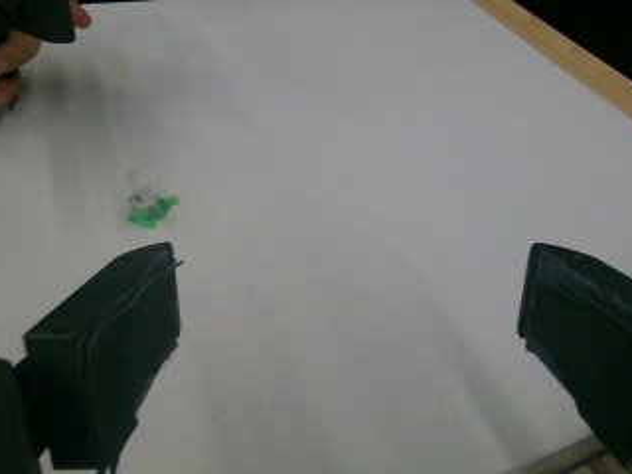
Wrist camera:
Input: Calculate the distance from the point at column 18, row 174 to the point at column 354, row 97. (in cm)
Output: 24.4 centimetres
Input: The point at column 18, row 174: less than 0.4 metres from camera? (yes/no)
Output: yes
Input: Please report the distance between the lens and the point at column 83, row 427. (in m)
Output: 0.063 metres
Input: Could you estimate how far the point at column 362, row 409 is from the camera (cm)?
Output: 19.2 centimetres
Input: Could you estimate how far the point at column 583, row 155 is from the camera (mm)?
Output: 325 millimetres
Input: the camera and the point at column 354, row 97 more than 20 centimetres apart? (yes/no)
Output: yes
